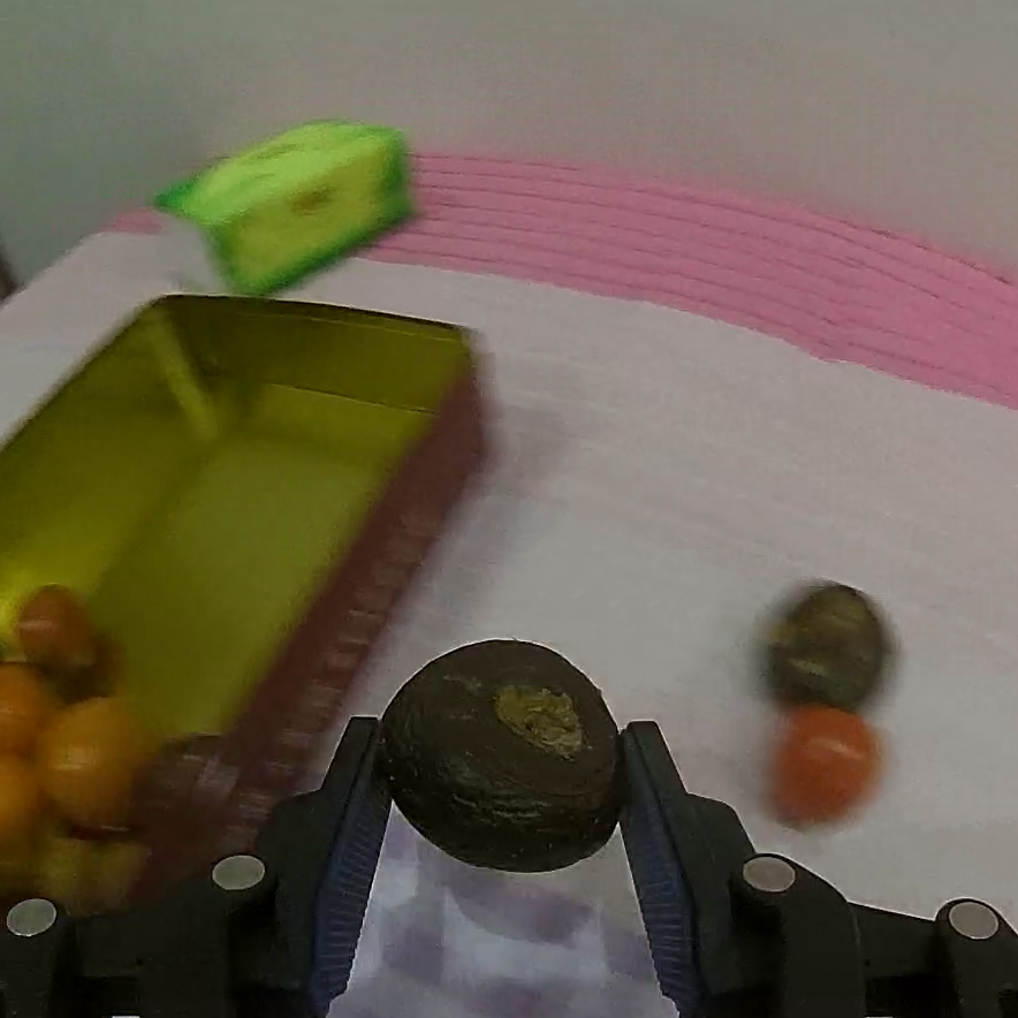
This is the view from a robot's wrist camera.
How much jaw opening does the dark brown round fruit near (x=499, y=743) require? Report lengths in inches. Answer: 1.5
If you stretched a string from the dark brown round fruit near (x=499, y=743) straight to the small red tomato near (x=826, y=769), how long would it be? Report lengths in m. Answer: 0.104
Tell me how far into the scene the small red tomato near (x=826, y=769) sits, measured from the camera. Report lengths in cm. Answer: 16.1
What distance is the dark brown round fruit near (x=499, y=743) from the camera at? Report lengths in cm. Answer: 10.4
